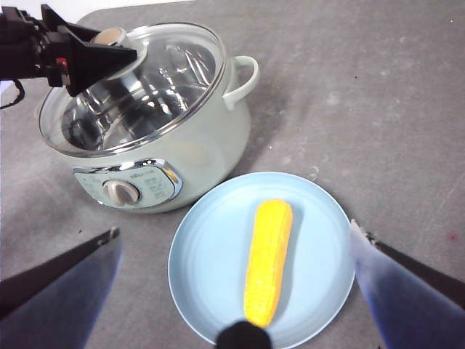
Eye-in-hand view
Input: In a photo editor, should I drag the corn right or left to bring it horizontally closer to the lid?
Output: Left.
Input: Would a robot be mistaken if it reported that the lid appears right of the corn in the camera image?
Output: Yes.
